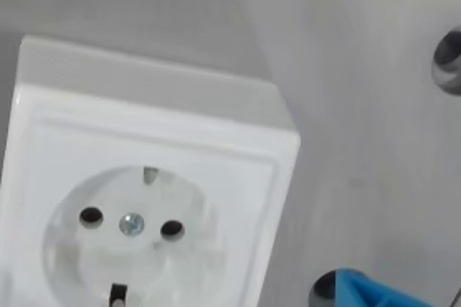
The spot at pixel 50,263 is 0.048 metres above the table.
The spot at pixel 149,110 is 0.047 metres above the table.
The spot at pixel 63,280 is 0.045 metres above the table.
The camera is 0.247 metres above the table.
